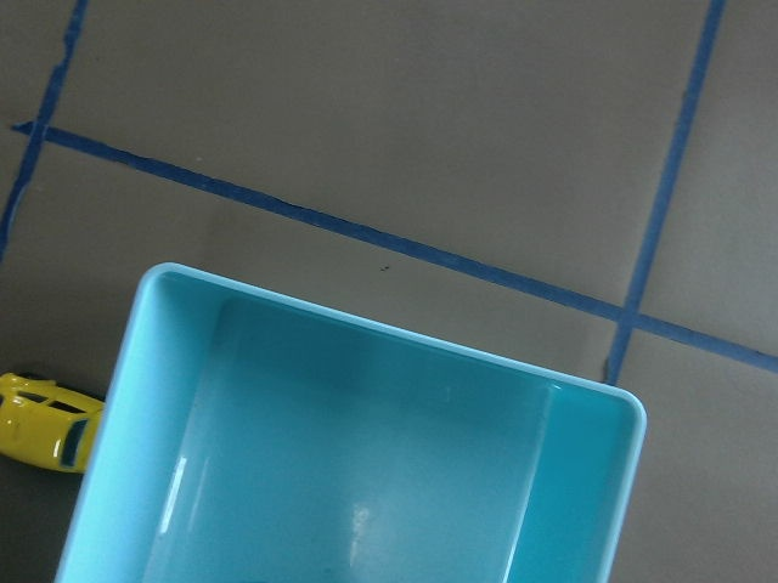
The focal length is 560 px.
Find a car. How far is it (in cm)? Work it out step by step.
Location: (50, 422)
Endpoints: (35, 464), (54, 380)
Span in pixels = √((54 - 35)² + (464 - 380)²) = 86 px
Physical span ≈ 5.4 cm
Distance = focal length · physical span / span in pixels = 560 · 5.4 / 86 = 35.2 cm
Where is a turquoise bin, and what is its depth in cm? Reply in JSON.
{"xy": [287, 440], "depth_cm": 36.4}
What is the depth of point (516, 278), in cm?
37.1
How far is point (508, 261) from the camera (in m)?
0.372
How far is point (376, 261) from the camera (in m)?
0.371
